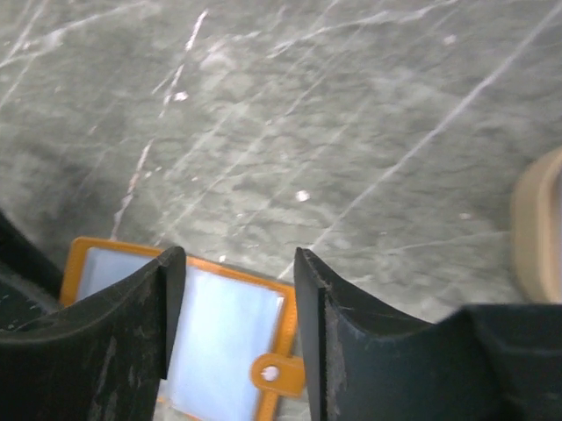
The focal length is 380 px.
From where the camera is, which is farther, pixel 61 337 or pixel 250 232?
pixel 250 232

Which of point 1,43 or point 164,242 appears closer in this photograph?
point 164,242

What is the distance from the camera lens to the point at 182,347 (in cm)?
25.1

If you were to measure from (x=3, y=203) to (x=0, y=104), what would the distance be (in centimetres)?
8.2

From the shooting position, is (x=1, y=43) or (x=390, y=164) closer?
(x=390, y=164)

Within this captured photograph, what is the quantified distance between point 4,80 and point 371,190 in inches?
11.88

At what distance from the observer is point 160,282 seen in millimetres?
110

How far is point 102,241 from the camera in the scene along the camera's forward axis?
241 mm

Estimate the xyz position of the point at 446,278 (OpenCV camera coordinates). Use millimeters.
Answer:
(99, 41, 236)

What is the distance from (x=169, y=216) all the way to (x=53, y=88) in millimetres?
143

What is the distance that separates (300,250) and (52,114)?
9.75 inches

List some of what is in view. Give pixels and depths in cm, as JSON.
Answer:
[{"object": "holder", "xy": [226, 324], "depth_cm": 24.7}]

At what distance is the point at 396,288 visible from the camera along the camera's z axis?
0.241m

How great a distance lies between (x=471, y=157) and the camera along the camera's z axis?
0.773ft

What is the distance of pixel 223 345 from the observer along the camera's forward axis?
0.247 m

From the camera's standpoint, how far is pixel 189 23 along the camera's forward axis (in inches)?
10.54

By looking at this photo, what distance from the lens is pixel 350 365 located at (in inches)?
2.55

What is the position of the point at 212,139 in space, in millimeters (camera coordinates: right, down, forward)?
(-48, -50, 262)
